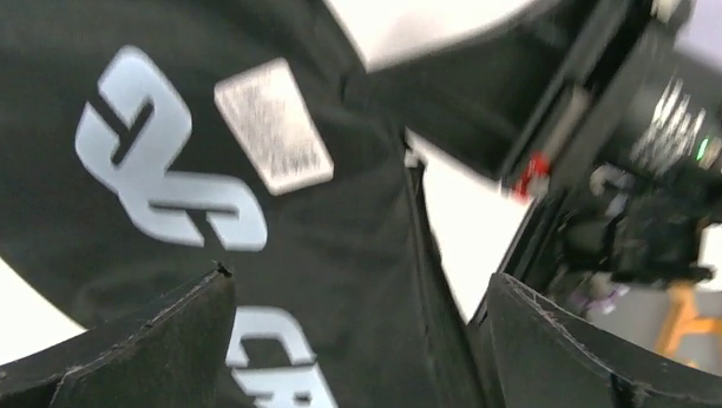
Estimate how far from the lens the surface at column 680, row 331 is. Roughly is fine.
about 0.65 meters
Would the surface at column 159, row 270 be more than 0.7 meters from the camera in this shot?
no
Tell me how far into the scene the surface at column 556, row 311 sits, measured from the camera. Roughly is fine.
about 0.11 meters
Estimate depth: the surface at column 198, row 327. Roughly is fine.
about 0.13 meters
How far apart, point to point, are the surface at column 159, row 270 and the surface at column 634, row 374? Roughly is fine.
about 0.29 meters
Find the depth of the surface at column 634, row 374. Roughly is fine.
about 0.07 meters
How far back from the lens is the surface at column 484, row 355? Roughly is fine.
about 0.49 meters
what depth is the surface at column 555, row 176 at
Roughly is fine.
about 0.21 meters
